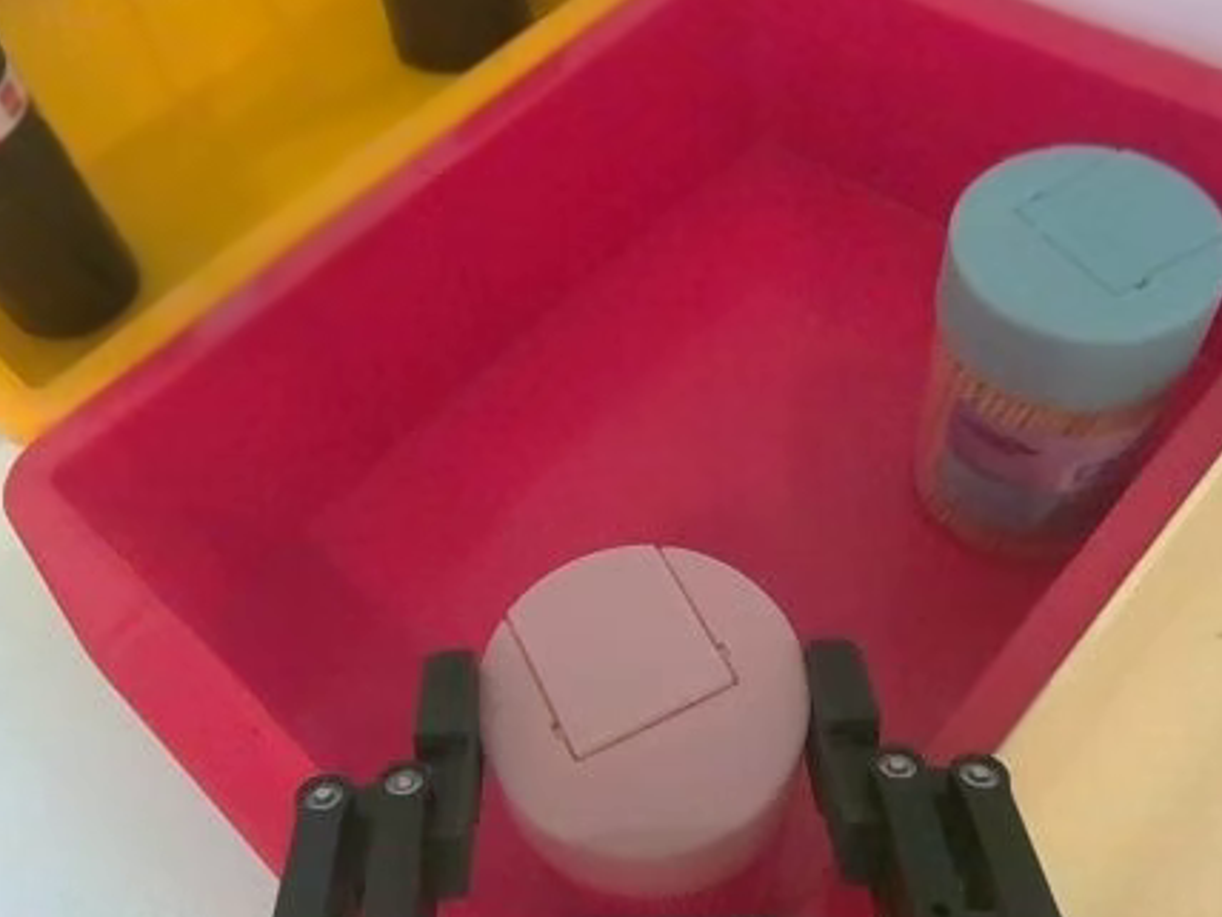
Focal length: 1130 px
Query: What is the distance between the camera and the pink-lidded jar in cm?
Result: 14.4
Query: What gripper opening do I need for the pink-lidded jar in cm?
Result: 4.3
